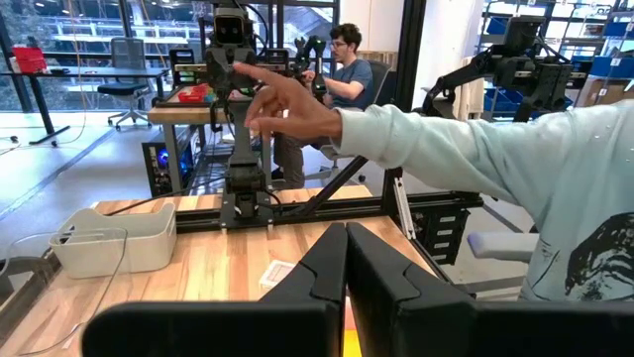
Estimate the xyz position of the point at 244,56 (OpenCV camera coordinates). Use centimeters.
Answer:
(-11.3, -19.0, 48.4)

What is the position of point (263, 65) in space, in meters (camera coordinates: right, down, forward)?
(-0.091, -0.188, 0.521)

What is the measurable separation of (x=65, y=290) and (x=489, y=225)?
251.9 centimetres

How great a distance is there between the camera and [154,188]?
238.0 centimetres

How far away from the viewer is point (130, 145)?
3.54 metres

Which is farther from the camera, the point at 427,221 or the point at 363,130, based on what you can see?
the point at 427,221

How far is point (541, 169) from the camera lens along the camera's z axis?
451mm

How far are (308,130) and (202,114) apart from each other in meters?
1.55

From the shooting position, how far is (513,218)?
8.162 ft

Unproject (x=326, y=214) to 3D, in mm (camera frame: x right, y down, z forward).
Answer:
(18, 83, 801)

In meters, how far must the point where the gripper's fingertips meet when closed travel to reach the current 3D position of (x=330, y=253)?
0.03

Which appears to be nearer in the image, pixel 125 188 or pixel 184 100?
pixel 184 100

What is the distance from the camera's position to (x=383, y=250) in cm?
8.2

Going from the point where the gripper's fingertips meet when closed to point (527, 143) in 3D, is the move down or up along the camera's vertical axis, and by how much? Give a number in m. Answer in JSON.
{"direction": "up", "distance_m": 0.073}

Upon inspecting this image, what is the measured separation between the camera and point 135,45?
140.52 inches

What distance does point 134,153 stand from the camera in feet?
10.93

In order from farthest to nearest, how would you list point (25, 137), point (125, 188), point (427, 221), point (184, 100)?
point (25, 137) > point (125, 188) > point (184, 100) > point (427, 221)

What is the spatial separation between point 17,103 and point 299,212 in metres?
4.85

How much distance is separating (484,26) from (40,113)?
17.141ft

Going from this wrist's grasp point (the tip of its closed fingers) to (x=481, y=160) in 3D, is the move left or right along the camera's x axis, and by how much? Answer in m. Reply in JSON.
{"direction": "right", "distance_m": 0.231}

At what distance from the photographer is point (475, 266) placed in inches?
76.65

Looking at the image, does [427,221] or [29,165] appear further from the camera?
[29,165]

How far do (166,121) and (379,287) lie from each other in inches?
77.09

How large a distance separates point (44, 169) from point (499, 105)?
186.12 inches

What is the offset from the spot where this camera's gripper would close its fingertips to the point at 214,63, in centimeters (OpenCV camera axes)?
(-16.6, -19.5, 36.8)

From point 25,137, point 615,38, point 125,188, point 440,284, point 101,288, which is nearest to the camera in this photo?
point 440,284

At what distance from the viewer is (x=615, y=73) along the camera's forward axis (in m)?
4.37
